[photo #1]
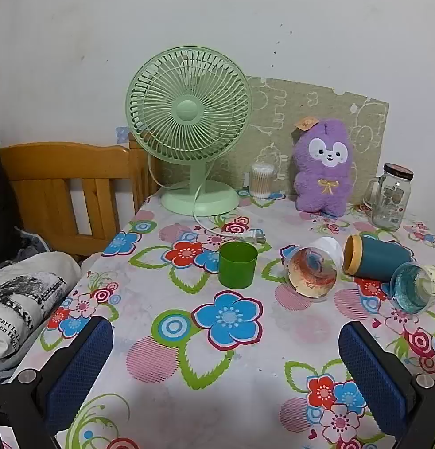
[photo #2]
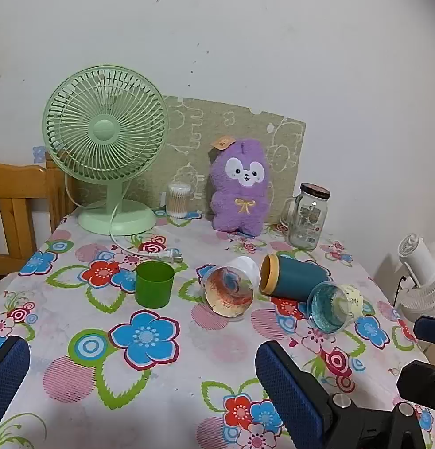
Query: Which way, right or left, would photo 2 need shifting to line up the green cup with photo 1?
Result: right
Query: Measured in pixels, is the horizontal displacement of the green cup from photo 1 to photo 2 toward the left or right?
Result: left
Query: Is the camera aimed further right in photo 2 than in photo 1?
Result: yes
